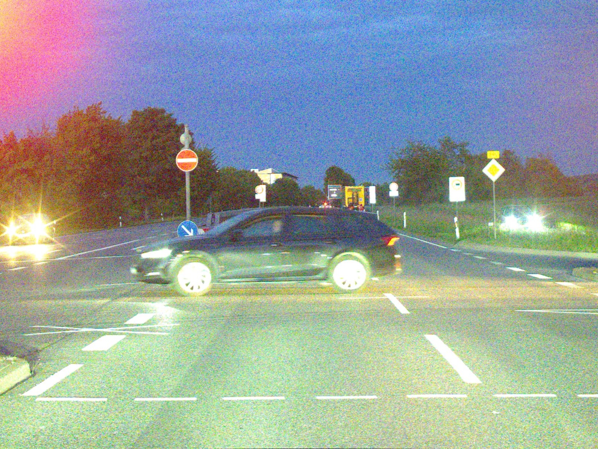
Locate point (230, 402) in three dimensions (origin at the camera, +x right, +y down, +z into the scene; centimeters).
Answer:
(-54, 137, 997)

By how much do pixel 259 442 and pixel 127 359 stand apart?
15.4 feet

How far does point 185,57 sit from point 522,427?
27225 mm

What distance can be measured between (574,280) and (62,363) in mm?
15774

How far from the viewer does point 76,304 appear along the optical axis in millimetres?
19903

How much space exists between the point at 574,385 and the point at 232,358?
3.55m

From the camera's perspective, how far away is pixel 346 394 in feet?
33.9

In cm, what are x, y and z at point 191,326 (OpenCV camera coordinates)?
(-134, 126, 1591)

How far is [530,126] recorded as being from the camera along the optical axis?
45.5m

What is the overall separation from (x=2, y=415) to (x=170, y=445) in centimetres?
177

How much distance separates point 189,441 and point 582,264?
25.4 meters

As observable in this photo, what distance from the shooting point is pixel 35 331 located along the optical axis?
15.6 m

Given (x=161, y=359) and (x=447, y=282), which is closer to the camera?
(x=161, y=359)

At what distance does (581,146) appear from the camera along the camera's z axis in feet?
148

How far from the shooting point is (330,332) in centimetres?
1545

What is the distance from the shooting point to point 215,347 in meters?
13.9

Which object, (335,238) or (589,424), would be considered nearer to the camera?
(589,424)

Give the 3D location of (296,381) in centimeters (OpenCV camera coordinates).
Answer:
(-2, 133, 1100)

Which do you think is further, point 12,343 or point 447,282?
point 447,282

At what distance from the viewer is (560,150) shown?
149 ft

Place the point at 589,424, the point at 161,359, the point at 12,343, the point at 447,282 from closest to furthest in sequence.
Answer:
the point at 589,424 → the point at 161,359 → the point at 12,343 → the point at 447,282

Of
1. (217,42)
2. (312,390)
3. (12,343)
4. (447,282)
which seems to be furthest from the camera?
(217,42)

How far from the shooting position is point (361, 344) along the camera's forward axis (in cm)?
1395
